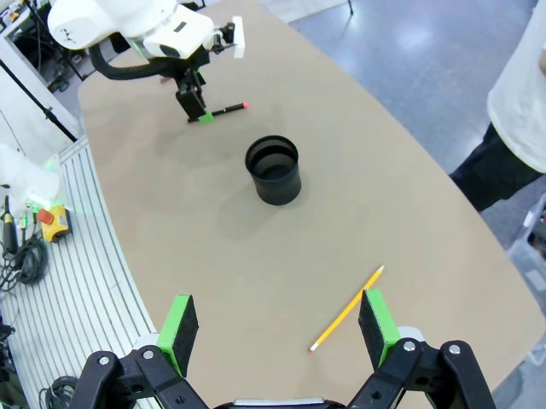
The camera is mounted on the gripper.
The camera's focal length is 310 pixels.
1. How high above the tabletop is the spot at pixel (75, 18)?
Around 14.6 in
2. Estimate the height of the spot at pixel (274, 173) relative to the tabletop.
Around 0.9 in
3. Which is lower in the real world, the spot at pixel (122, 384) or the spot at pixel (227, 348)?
The spot at pixel (227, 348)
